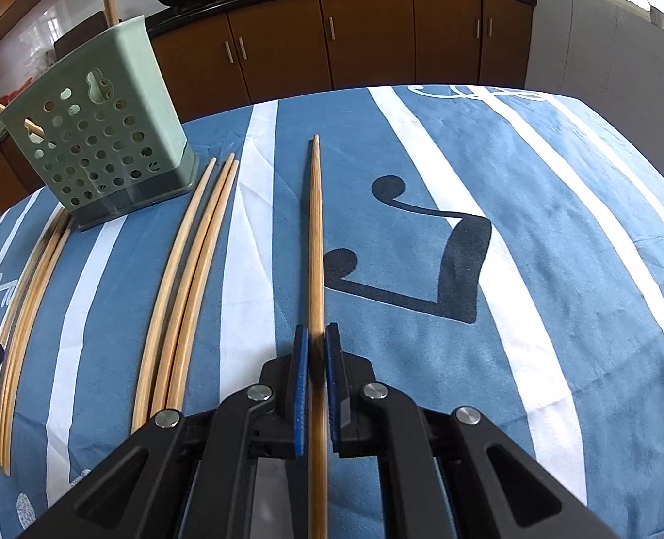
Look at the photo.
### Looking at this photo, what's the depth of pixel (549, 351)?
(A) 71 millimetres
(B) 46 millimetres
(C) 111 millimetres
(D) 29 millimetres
C

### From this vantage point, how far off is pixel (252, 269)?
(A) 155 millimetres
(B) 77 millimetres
A

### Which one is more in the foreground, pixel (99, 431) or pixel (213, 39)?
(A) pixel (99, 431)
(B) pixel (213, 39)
A

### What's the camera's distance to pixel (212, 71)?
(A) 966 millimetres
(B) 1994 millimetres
A

